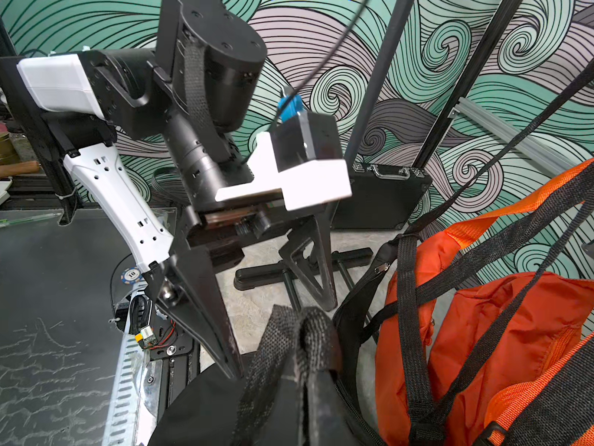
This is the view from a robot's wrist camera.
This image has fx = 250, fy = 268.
What's the distance from my viewpoint to the spot at x=567, y=46? (in m) 0.522 m
depth from camera for the spot at x=375, y=168
(in m) 0.700 m
The spot at x=489, y=397 or the spot at x=510, y=36, which one's closer? The spot at x=489, y=397
Which of the two, the spot at x=201, y=103 or the spot at x=6, y=194, is further from the camera? The spot at x=6, y=194
distance camera the spot at x=320, y=144
(in m) 0.132 m
